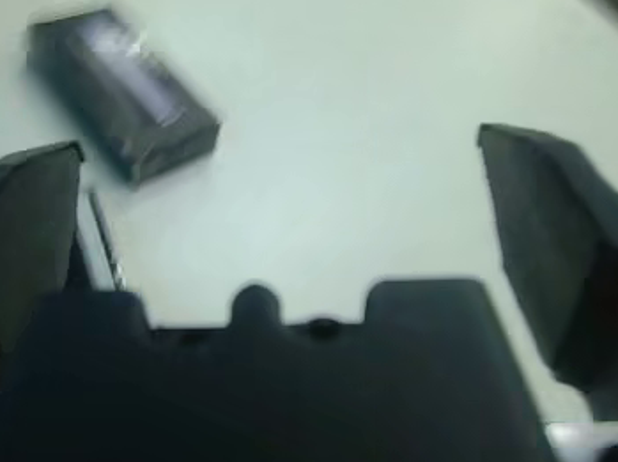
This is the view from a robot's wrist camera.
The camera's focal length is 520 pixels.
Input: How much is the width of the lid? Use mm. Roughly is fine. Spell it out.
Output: Fifty-nine millimetres
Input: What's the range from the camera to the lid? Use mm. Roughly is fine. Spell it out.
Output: Two hundred eighty-one millimetres
